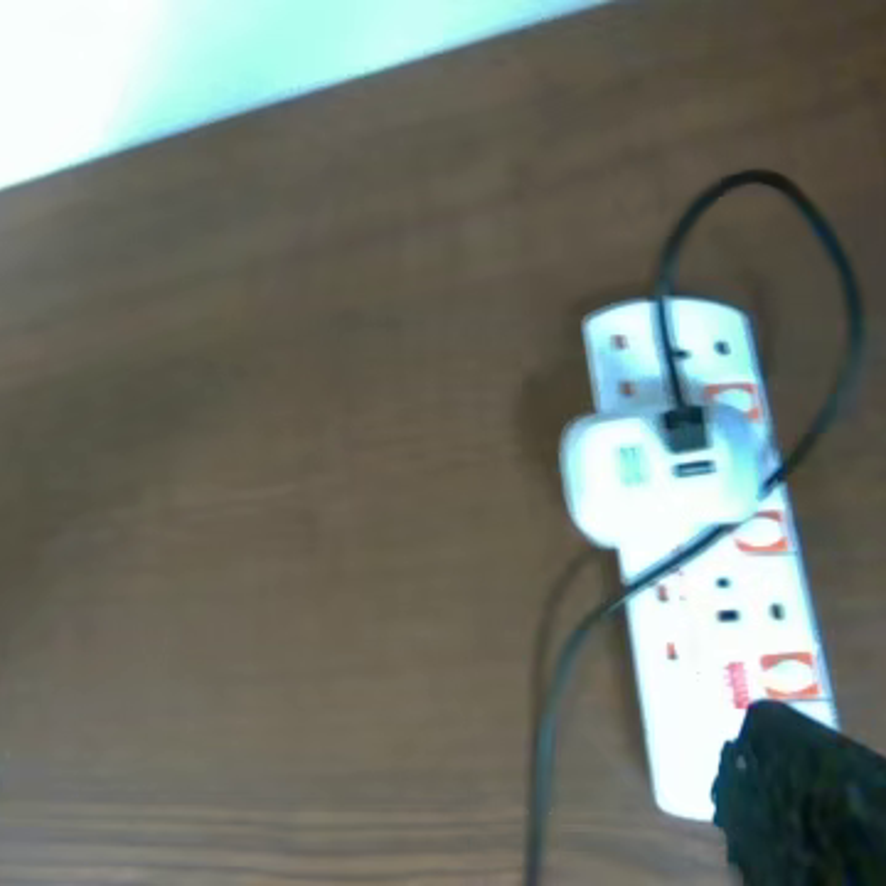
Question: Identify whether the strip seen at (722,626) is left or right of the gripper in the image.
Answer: right

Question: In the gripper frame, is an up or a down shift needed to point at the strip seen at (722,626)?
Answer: down

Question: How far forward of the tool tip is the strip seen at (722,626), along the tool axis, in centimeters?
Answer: 17.6

